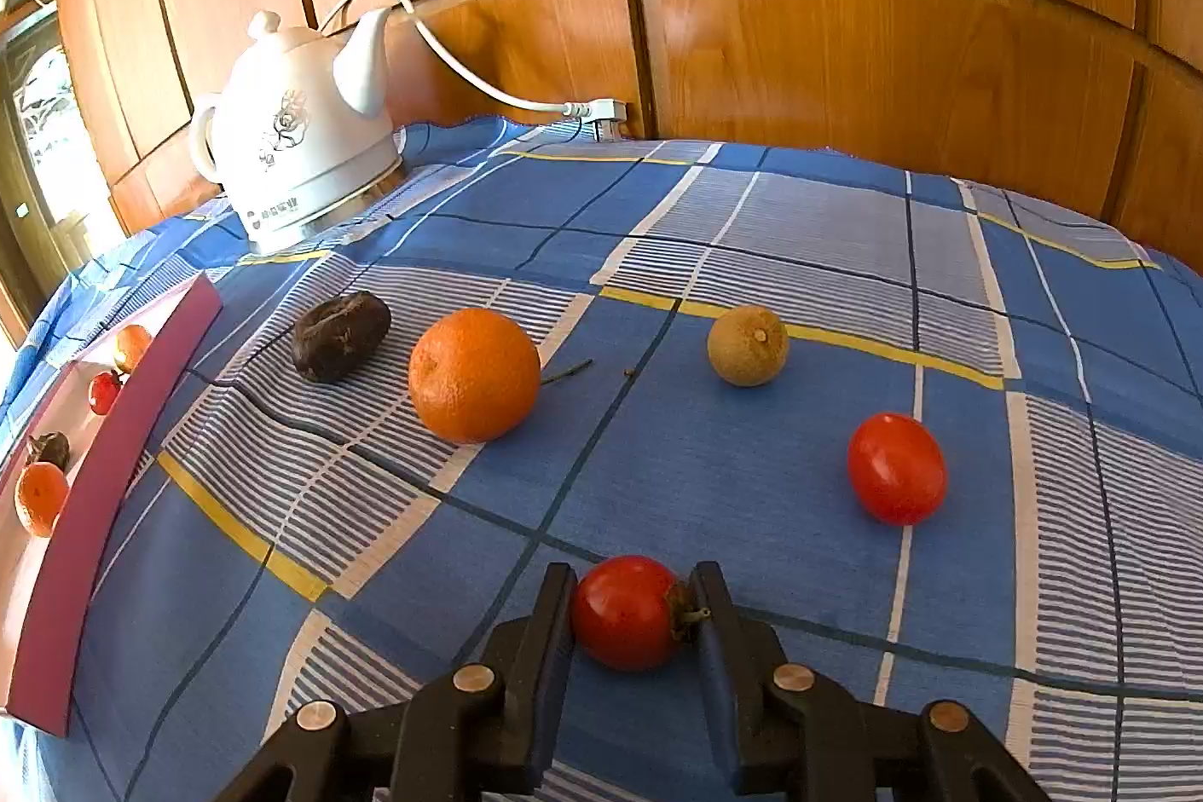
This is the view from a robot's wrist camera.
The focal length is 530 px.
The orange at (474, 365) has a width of 4 cm.
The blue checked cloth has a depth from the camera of 13 cm.
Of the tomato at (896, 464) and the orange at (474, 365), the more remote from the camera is the orange.
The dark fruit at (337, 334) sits 17 cm from the camera.
